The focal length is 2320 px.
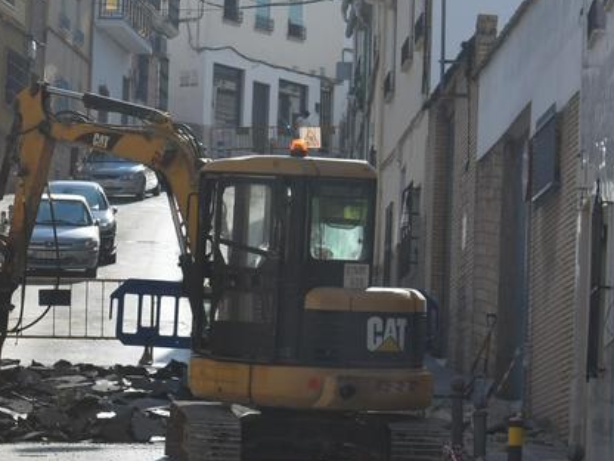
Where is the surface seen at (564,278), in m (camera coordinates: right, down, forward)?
(2.82, 0.53, 25.78)

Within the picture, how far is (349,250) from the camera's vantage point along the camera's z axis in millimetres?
22398

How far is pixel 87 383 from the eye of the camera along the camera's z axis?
27037mm

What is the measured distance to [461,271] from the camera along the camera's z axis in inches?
1407

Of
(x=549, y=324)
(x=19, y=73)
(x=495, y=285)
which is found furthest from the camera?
(x=19, y=73)

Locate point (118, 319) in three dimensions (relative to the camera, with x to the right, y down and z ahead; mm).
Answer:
(-2031, 965, 25033)

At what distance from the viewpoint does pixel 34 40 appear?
6323cm

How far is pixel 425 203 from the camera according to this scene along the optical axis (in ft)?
130

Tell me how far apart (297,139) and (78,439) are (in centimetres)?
385

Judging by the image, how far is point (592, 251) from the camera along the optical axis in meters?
22.9

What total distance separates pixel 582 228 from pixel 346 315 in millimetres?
2940

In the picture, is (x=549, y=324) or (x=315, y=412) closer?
(x=315, y=412)

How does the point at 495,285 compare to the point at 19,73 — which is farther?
the point at 19,73

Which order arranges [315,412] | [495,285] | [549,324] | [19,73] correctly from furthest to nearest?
[19,73], [495,285], [549,324], [315,412]

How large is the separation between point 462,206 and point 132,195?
90.2 ft

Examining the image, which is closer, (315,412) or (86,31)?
(315,412)

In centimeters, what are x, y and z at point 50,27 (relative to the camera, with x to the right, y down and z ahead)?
(-722, -573, 6525)

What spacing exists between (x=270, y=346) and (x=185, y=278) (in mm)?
1264

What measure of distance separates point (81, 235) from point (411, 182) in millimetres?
6080

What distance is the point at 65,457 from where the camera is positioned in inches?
876

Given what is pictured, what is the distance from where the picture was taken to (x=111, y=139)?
74.2 feet

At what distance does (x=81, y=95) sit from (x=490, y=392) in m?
8.41

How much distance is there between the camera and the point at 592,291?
74.6 ft
